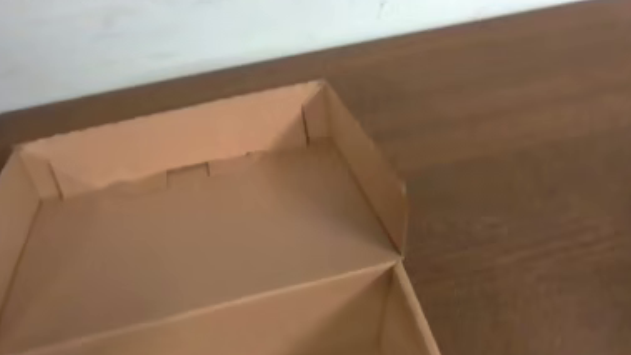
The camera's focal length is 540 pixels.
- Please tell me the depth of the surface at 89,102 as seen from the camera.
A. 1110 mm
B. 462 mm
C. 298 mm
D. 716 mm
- B.
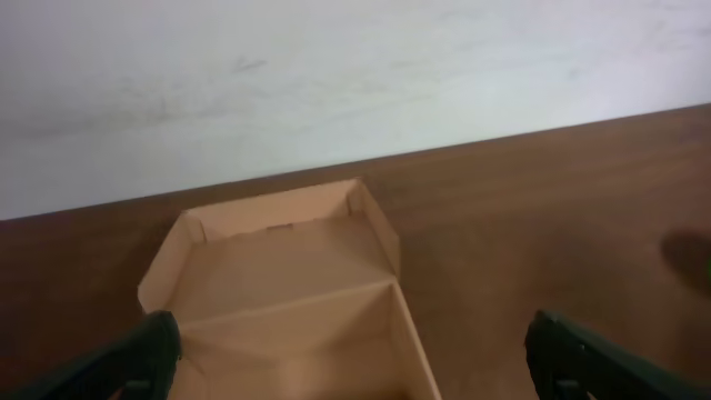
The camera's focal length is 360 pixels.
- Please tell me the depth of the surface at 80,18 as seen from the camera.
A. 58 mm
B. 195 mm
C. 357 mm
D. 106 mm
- C.
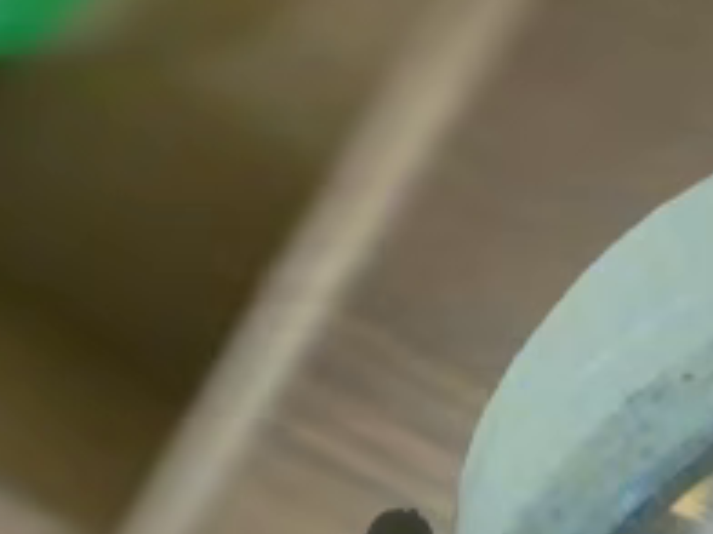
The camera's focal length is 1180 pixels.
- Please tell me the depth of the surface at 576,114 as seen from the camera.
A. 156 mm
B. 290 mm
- B.
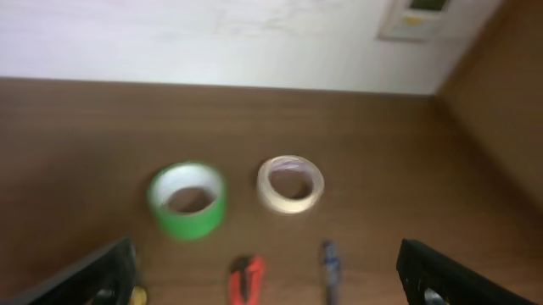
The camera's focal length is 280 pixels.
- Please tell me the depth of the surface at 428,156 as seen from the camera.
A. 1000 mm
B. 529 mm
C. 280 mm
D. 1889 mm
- B.
